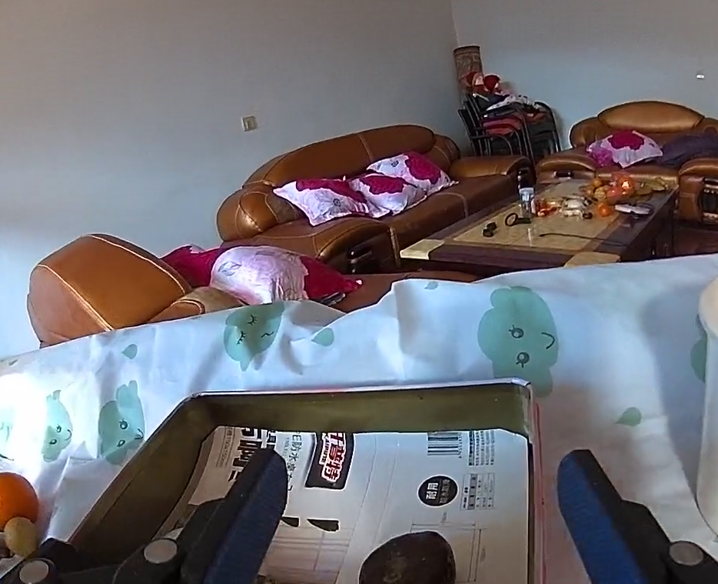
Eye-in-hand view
more remote of the surface at (151,140) and the surface at (577,62)	surface at (577,62)
the surface at (335,151) distance from viewpoint (centimetres)	303
front-most of the surface at (666,241), the surface at (234,322)	surface at (234,322)
depth at the surface at (232,328) (centimetres)	31
measured depth of the surface at (72,51) (centimetres)	196
the surface at (234,322) distance from the surface at (151,140) (centimetres)	250
